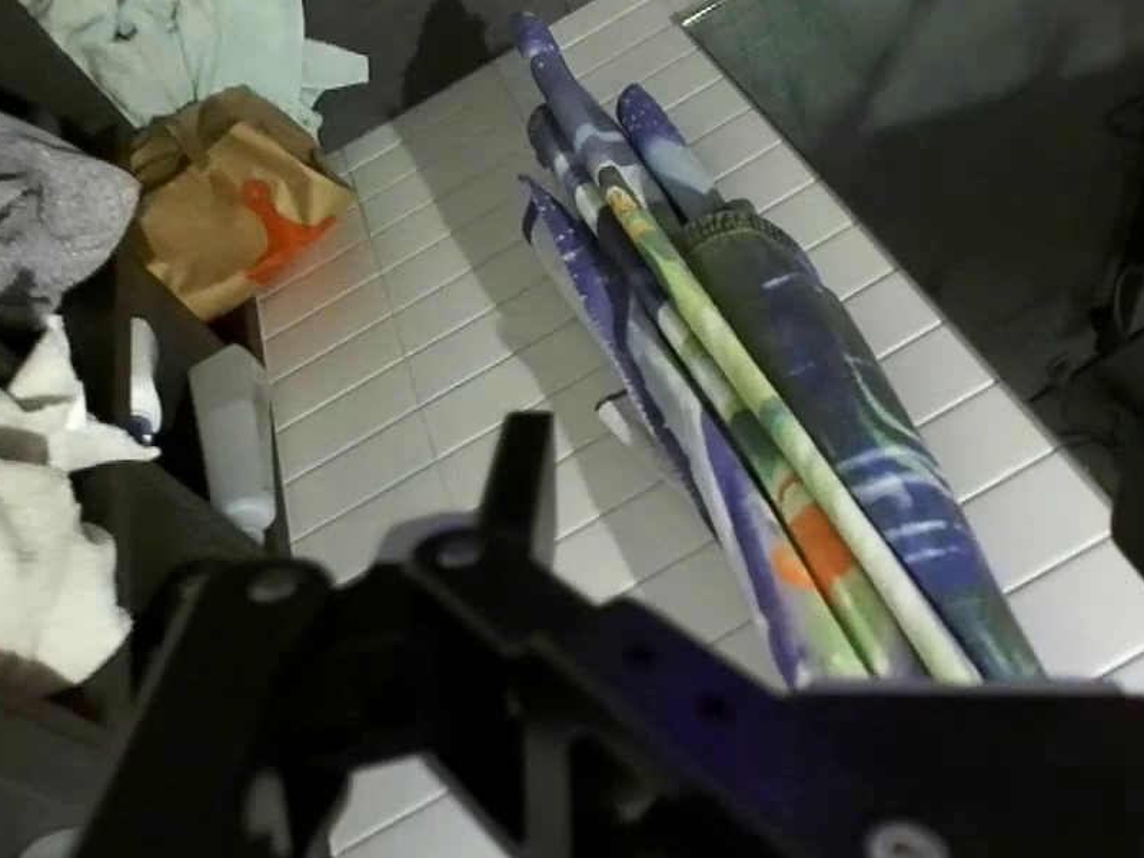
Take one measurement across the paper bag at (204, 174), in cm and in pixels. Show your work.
Actual size: about 22.0 cm
Edge pixels: (157, 121), (286, 265)
Apparent size = sqrt((286 - 157)^2 + (265 - 121)^2) = 193 px
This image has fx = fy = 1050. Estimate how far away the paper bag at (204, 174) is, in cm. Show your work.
Distance = focal length * actual size / apparent size = 1050 * 22.0 / 193 = 119.7 cm
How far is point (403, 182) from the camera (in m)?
1.32
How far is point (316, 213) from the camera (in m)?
1.11
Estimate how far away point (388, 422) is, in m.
1.05
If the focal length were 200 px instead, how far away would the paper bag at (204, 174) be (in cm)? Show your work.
Distance = focal length * actual size / apparent size = 200 * 22.0 / 193 = 22.8 cm
